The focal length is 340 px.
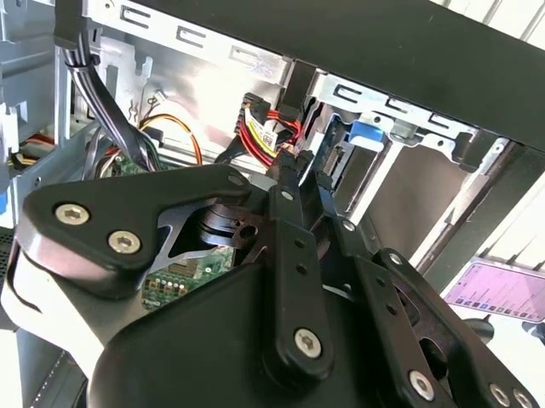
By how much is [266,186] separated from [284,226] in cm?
3.2

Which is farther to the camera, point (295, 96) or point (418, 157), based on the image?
point (418, 157)

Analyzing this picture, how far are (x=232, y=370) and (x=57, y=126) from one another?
21.1cm

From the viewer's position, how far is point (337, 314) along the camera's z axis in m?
0.085

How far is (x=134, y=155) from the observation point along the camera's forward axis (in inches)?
9.14

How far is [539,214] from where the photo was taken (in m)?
0.381

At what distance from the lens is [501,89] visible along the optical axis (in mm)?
141

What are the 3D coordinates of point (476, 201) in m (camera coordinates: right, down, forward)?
(0.105, -0.001, 0.171)

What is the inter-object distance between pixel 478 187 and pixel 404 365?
0.135 meters

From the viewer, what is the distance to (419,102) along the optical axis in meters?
0.144

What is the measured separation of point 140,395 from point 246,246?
0.067 meters

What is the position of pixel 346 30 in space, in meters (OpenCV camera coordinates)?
(0.029, -0.067, 0.130)

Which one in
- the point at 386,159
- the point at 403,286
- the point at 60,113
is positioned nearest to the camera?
the point at 403,286

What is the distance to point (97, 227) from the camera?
0.235 feet

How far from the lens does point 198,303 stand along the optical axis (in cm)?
7.1

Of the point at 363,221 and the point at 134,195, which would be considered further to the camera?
the point at 363,221

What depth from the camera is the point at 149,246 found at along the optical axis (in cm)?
7.4

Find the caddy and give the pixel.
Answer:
(368, 133)
